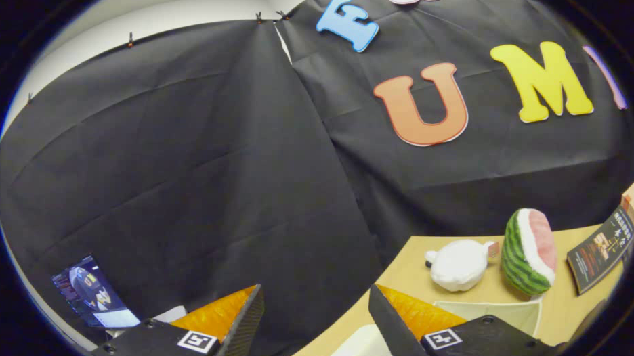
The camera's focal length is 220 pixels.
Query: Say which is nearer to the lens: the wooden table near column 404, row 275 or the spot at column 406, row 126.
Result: The wooden table near column 404, row 275, by the look of it.
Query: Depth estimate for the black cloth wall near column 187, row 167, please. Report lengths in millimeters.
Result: Around 702 millimeters.
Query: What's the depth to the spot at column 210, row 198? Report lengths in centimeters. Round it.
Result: The depth is 73 centimeters.
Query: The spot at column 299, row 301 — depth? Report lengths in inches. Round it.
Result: 32 inches, roughly.
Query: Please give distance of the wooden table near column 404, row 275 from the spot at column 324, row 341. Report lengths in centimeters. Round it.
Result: 33 centimeters
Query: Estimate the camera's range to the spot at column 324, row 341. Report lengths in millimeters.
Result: It's 383 millimeters away.
